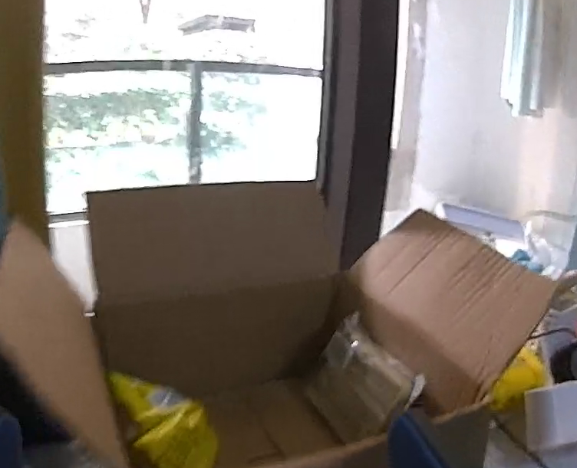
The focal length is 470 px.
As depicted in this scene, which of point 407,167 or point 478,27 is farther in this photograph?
point 407,167

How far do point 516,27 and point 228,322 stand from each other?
177.7cm

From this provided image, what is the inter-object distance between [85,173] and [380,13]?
61.33 inches

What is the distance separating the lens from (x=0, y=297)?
0.645 feet

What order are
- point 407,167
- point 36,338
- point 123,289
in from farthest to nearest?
point 407,167, point 123,289, point 36,338

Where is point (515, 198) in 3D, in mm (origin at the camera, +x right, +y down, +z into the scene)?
(1065, -186, 2023)

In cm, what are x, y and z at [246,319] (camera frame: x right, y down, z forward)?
(-4.2, 8.7, 47.8)

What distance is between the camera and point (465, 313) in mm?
402

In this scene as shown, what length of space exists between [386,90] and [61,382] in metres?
0.465

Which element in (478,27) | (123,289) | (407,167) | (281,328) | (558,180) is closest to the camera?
(123,289)

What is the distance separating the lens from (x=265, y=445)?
16.41 inches

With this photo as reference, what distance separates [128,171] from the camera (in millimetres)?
1857

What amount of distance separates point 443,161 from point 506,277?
2.115m

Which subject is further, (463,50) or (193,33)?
(463,50)

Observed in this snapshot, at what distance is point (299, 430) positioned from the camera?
0.443m

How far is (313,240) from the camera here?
0.521 metres

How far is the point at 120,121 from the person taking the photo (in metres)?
1.776

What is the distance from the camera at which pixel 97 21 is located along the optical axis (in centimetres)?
160.4

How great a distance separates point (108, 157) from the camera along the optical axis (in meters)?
1.792

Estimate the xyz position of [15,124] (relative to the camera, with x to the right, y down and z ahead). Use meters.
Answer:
(-0.184, -0.082, 0.282)

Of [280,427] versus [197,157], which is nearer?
[280,427]

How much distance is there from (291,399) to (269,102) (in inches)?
71.11

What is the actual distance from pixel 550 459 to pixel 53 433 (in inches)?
20.62
